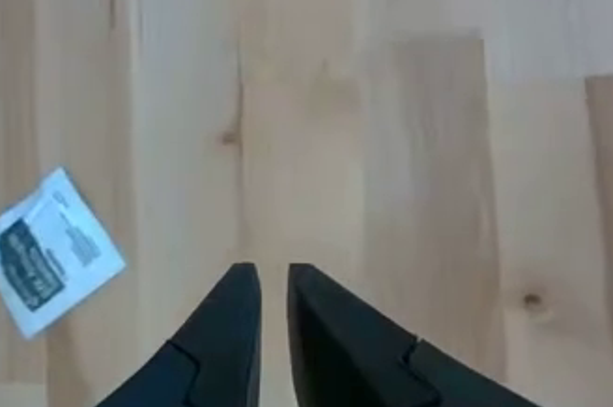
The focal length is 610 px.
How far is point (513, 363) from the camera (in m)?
0.203
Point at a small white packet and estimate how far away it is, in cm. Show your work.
Pixel: (49, 249)
Edges: (12, 208), (78, 303)
Size in pixels = √((78 − 12)² + (303 − 208)²) = 116 px
Real size ≈ 5.0 cm
Distance from the camera = focal length × real size ÷ size in pixels = 610 × 5.0 ÷ 116 = 26.3 cm
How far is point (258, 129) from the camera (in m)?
0.232
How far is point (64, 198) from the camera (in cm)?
25.2
